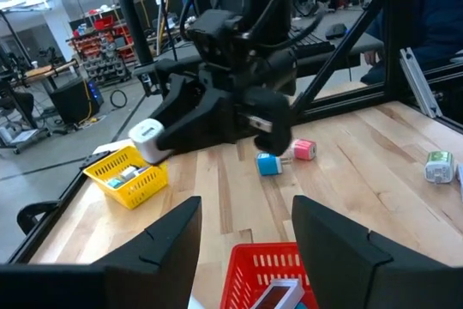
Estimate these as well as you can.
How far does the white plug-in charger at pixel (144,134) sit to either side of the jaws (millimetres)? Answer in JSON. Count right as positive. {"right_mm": -84}
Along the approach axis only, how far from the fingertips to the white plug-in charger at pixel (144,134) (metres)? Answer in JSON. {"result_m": 0.150}
